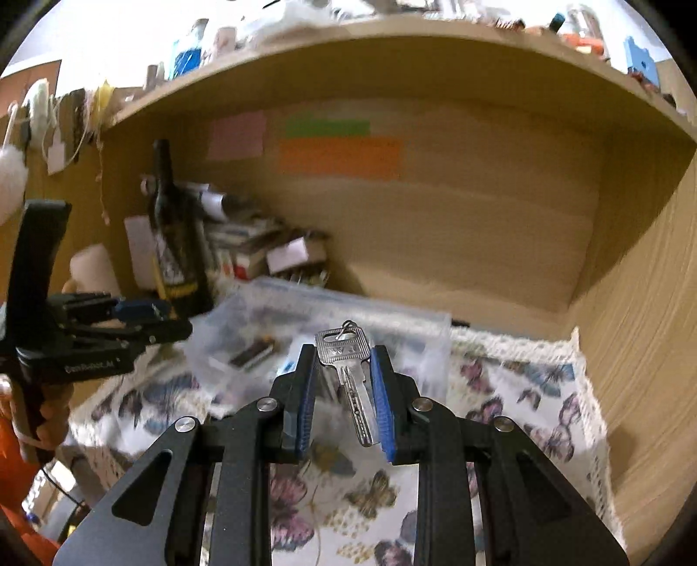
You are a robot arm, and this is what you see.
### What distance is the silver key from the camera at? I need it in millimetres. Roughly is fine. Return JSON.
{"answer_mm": 116}

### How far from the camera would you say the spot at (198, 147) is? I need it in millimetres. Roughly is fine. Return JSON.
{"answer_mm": 447}

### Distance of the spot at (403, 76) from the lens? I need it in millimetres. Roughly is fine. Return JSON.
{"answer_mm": 207}

